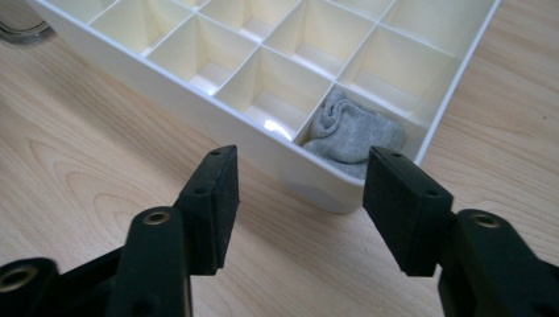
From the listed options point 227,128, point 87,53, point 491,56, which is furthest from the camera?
point 491,56

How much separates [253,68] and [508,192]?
0.200 meters

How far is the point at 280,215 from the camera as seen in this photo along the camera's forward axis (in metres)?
0.194

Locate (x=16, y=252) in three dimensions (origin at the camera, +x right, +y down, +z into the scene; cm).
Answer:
(-17.1, 6.1, 18.6)

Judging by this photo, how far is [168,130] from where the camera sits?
22.2cm

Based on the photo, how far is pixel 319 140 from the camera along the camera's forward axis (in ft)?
0.581

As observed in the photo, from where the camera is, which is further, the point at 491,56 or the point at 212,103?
the point at 491,56

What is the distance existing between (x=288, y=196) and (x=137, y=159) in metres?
0.115

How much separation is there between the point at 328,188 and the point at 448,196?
0.250ft

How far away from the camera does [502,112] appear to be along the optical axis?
22.8cm

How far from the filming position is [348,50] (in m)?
0.233

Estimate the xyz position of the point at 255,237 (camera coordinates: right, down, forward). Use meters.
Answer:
(-0.015, 0.051, 0.188)

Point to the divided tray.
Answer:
(164,85)

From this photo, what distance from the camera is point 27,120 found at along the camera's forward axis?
0.227m

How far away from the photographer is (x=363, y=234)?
7.42 inches

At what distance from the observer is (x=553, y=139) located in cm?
21.9

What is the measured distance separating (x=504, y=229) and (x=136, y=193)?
0.671 ft

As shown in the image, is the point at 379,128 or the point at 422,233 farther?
the point at 379,128
